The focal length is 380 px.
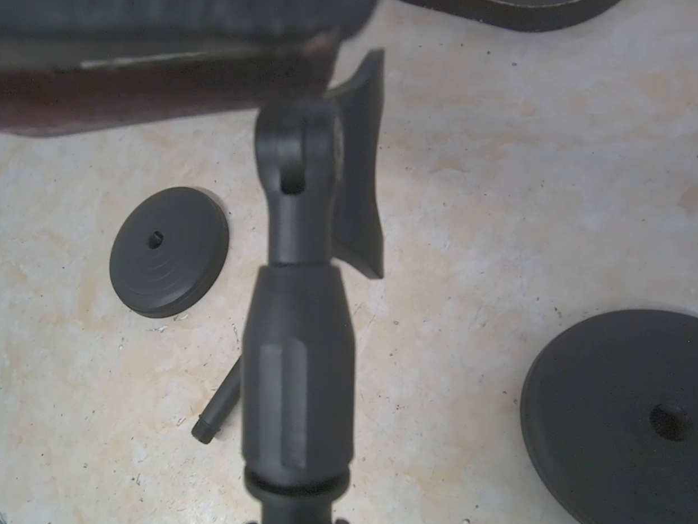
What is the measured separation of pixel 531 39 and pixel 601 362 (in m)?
0.234

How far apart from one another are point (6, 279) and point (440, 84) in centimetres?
45.8

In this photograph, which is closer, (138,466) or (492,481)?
(492,481)

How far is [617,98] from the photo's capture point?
291 mm

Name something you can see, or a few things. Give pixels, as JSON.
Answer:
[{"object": "mic clip", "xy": [364, 186]}, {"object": "black stand pole", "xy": [297, 363]}]

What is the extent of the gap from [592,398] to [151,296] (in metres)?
0.300

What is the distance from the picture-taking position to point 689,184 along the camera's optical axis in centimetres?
25.6

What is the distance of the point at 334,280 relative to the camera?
0.070 metres

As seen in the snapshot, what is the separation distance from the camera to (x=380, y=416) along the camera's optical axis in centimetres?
23.2

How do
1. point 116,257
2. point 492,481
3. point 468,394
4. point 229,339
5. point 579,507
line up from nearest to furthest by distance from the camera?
point 579,507 → point 492,481 → point 468,394 → point 229,339 → point 116,257

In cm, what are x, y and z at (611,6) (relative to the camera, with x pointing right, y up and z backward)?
(18.3, 16.7, -32.4)

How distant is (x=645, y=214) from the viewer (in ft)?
0.833

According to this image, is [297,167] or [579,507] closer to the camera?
[297,167]

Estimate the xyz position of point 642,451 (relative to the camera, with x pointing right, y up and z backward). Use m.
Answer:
(0.137, -0.084, -0.190)

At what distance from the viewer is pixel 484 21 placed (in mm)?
345

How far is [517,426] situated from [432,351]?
0.059 metres

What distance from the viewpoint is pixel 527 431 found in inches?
8.23

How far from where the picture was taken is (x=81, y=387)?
0.285m
